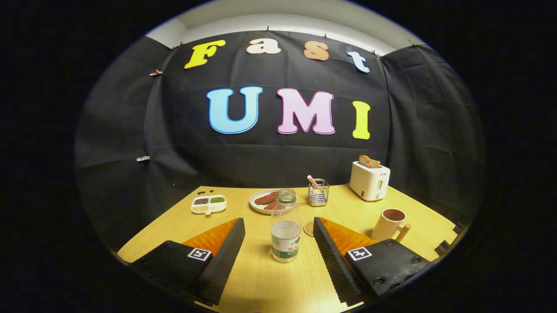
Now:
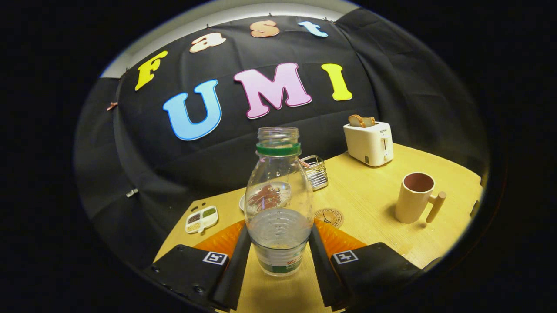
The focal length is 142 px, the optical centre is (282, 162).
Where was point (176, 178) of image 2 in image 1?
[192, 161]
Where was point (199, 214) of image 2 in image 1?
[207, 199]
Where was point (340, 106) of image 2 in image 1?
[356, 143]
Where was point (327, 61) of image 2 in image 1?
[360, 98]
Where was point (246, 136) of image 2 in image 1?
[270, 146]
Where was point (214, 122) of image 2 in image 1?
[248, 125]
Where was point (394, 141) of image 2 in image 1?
[389, 184]
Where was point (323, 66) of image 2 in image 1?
[354, 102]
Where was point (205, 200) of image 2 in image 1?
[213, 188]
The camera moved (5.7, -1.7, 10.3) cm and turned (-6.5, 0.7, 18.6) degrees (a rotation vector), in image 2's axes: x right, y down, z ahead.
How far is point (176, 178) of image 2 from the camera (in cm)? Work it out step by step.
Same point in image 1: (192, 161)
Lens distortion: too large to triangulate
Depth ≈ 63.9 cm
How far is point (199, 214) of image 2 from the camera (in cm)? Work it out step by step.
Same point in image 1: (207, 199)
Lens distortion: too large to triangulate
Depth ≈ 47.5 cm
